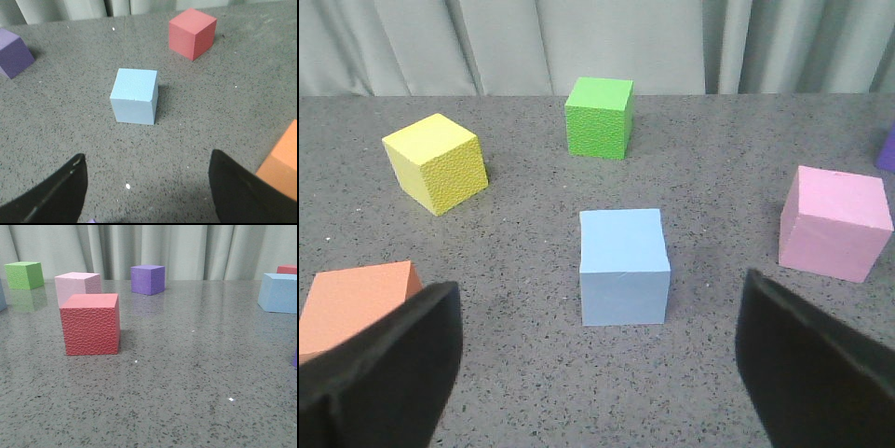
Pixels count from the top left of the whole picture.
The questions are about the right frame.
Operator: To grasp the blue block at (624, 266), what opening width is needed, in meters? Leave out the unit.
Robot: 0.058
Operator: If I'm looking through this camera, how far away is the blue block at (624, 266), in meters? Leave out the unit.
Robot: 0.298
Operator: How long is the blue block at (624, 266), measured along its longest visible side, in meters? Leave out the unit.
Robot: 0.084
